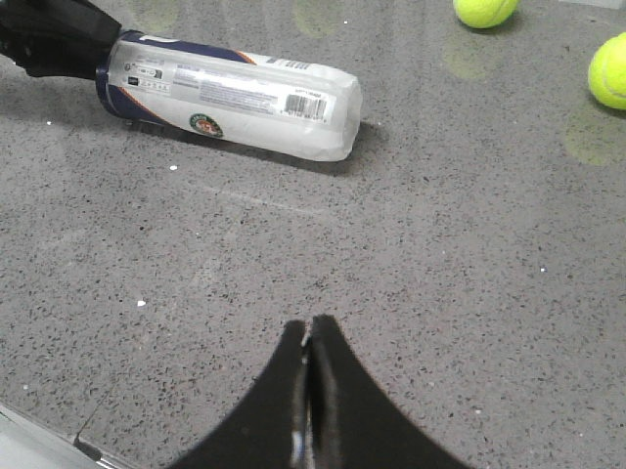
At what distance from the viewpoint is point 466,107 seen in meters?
0.453

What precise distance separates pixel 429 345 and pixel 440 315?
2.3 centimetres

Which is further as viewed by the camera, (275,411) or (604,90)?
(604,90)

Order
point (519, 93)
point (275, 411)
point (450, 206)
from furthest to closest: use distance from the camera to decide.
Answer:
point (519, 93) > point (450, 206) > point (275, 411)

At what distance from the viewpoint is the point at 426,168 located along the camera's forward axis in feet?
1.314

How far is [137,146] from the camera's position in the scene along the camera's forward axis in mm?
431

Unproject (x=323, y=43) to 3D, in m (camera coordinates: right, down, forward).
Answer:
(0.015, -0.201, 0.539)

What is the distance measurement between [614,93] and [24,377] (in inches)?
19.64

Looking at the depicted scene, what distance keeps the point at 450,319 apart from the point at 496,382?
0.045 m

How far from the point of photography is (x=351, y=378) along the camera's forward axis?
0.086 metres

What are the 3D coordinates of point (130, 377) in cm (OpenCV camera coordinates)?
(-10.7, 9.2, 29.0)

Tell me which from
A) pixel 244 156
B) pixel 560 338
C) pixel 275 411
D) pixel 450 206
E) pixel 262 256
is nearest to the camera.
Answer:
pixel 275 411

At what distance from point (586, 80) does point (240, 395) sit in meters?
0.438

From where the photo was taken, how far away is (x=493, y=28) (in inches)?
21.51

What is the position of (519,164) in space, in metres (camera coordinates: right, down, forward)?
(0.174, -0.049, 0.401)

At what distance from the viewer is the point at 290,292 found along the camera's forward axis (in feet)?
1.067

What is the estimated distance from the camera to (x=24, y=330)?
31.3 centimetres

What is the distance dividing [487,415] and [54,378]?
253 mm

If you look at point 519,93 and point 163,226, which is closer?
point 163,226

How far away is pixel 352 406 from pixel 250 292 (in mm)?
254

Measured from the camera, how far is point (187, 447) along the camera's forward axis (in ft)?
0.865

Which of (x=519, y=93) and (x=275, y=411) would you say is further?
(x=519, y=93)

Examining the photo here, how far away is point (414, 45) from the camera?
0.530 m
